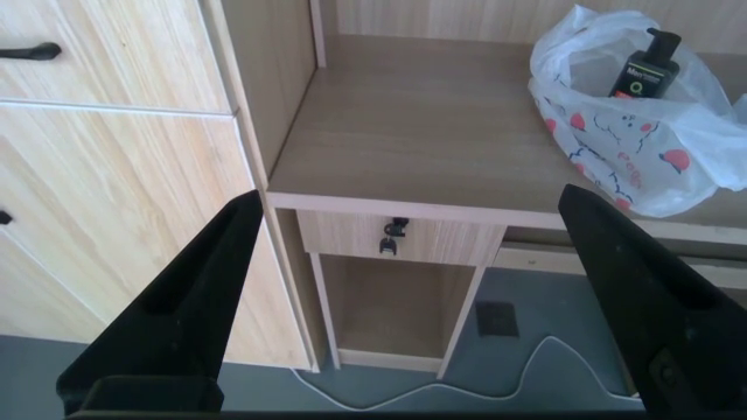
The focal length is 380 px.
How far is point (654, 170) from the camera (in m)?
0.421
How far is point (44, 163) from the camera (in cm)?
46.9
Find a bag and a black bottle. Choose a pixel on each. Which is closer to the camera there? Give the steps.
Bag: at (657, 149), depth ≈ 41.4 cm
Black bottle: at (649, 71), depth ≈ 50.7 cm
Comparison: 41.4 < 50.7
Closer to the camera: bag
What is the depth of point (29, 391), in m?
0.924
